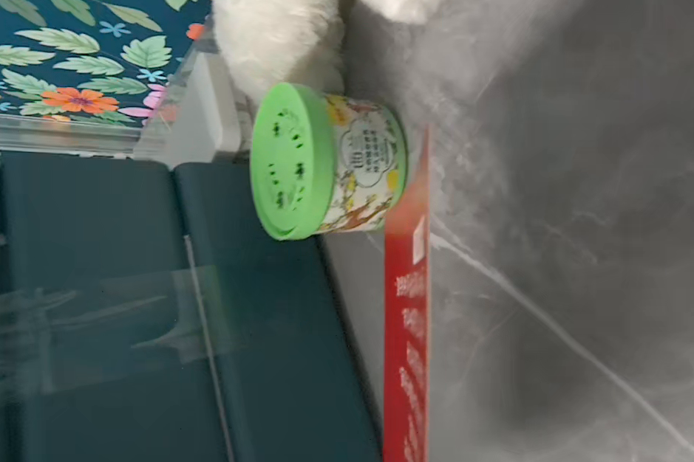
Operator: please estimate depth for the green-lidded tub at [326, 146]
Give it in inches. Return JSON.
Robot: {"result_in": 8.3}
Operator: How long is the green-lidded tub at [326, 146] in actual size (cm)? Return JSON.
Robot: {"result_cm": 8.1}
